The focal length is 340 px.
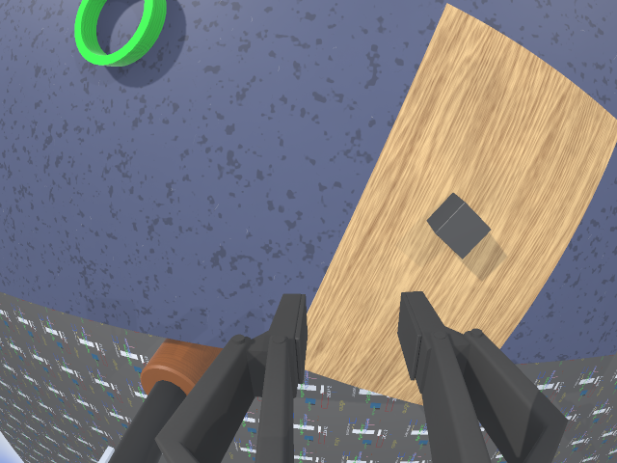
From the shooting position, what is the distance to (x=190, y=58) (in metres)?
0.26

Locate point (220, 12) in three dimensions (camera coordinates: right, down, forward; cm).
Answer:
(-7.7, -18.4, 24.3)

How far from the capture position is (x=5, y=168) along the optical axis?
320 mm

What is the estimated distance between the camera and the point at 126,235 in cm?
32.4

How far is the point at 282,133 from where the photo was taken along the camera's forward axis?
10.74 inches

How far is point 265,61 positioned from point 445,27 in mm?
149

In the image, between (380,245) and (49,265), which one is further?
(49,265)

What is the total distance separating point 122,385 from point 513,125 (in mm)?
2306

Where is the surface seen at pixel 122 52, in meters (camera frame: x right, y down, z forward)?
(-0.162, -0.153, 0.239)

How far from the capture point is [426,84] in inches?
9.64

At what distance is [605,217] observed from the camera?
0.26 metres

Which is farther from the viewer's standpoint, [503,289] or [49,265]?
[49,265]

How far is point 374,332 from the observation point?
12.81 inches

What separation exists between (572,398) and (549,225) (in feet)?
6.85

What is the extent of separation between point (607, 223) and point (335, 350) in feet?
1.04

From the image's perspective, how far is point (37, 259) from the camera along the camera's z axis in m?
0.36

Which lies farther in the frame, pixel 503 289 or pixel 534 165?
pixel 503 289
